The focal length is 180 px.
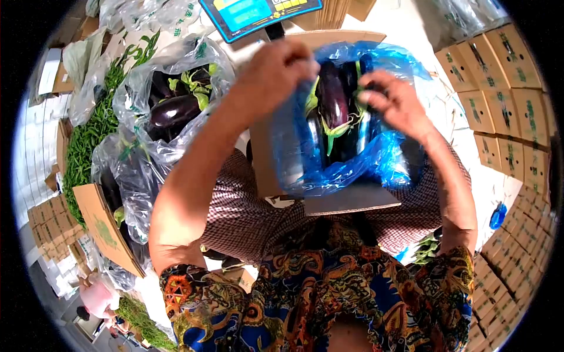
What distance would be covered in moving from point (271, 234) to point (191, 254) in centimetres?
21.0

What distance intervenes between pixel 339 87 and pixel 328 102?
42 mm

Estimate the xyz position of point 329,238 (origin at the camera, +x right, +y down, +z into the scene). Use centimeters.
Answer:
(8.9, 12.9, 36.2)

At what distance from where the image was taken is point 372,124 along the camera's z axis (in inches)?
13.65

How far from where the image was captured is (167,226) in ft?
0.595

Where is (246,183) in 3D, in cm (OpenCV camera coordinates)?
(-9.6, 1.3, 41.5)

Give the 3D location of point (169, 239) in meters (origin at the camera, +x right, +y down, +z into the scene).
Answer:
(-0.152, 0.080, 0.187)

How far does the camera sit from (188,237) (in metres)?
0.209

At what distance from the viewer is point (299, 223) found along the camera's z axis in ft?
1.372

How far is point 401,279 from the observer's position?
0.684 feet

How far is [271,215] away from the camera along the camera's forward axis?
1.276ft

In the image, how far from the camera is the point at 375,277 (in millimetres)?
222

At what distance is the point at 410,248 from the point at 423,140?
2.733 ft

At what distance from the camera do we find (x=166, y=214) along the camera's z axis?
179mm

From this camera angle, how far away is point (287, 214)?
41.3cm
